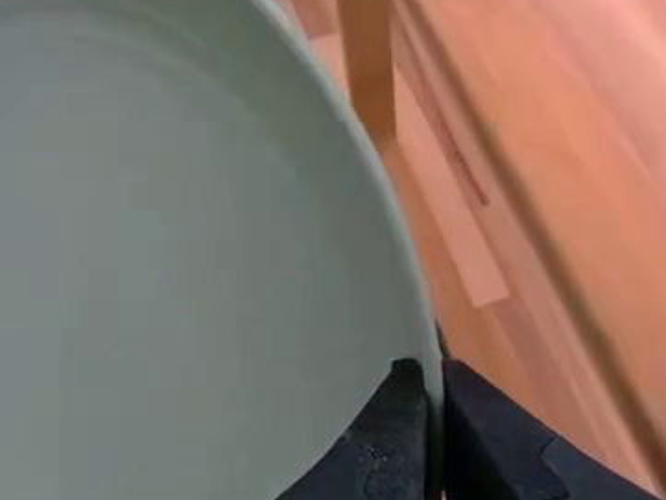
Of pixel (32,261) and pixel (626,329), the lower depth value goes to pixel (32,261).
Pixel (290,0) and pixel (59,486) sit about 34.6 cm from each other.
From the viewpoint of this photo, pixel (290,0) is 40.9 cm away.
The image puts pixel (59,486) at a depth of 14.7 cm.
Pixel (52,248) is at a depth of 14.2 cm.
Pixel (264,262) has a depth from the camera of 12.0 cm.
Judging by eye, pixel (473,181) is 31.2 cm from the camera.
